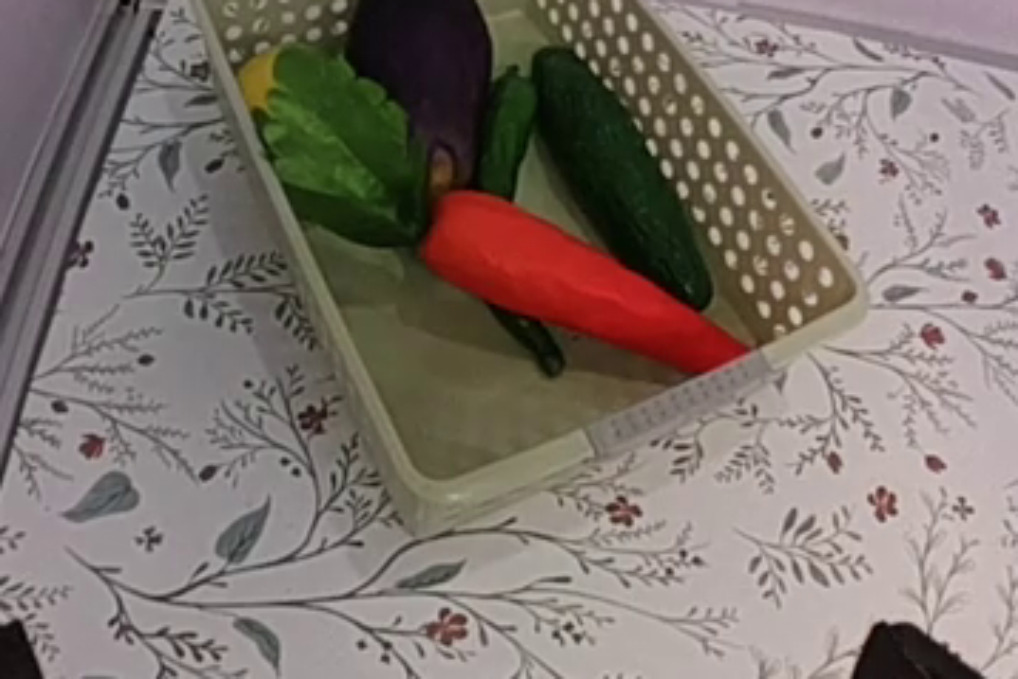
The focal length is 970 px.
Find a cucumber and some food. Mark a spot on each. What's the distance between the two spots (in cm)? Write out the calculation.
Cucumber: at (604, 157), depth ~ 46.1 cm
Food: at (422, 44), depth ~ 45.6 cm
Offset across the image ~ 10.2 cm
Depth offset = 46.1 - 45.6 = 0.5 cm
Distance = sqrt(offset across the image**2 + depth offset**2) = sqrt(10.2**2 + 0.5**2) = 10.2 cm
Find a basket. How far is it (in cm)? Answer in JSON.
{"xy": [464, 427], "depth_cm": 41.0}
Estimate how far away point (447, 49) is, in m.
0.46
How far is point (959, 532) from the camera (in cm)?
39.6
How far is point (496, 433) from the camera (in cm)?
40.9
